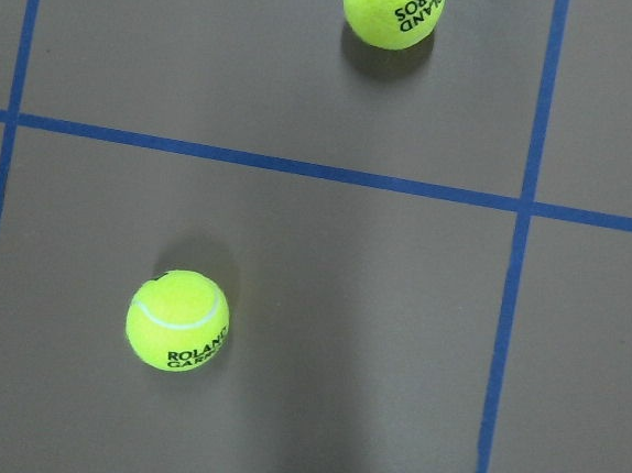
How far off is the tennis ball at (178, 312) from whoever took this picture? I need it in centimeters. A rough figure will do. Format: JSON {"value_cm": 33}
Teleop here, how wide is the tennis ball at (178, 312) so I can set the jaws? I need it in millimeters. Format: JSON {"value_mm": 65}
